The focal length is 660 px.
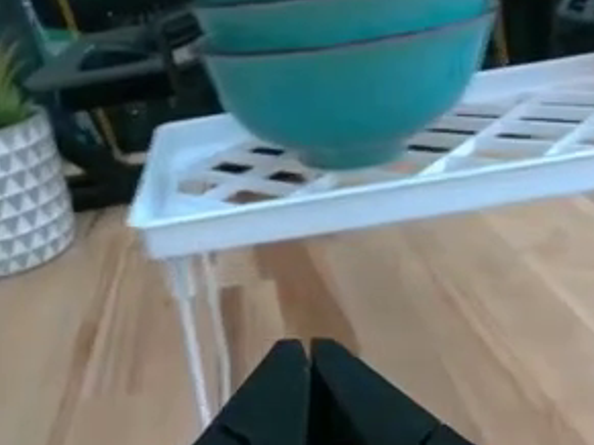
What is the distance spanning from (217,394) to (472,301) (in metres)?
0.181

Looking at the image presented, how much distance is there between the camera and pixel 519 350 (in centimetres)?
39.0

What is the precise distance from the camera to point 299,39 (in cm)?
22.2

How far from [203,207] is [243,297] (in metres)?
0.234

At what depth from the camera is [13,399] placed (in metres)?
0.401

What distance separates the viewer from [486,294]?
450 mm

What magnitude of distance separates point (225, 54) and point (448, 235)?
0.339 m

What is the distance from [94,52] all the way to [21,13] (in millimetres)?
1905

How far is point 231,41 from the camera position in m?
0.236

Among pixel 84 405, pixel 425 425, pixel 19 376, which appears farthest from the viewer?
pixel 19 376

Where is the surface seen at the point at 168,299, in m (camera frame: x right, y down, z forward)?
(-0.100, 0.059, 0.498)

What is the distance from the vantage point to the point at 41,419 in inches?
14.97

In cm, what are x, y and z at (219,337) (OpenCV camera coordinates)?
(-5.3, 7.8, 43.6)

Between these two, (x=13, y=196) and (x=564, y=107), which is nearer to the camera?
(x=564, y=107)

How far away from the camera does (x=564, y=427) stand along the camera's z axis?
1.079 feet

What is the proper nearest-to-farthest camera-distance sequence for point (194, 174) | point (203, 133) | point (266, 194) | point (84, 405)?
point (266, 194), point (194, 174), point (203, 133), point (84, 405)

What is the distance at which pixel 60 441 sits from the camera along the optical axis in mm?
359

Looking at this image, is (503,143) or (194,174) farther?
(194,174)

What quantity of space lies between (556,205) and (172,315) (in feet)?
1.081

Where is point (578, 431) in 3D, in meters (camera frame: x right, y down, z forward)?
(0.136, 0.102, 0.325)

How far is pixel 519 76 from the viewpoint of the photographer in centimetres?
35.7

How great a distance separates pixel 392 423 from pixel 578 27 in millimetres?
3948

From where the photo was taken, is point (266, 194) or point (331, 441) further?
point (266, 194)
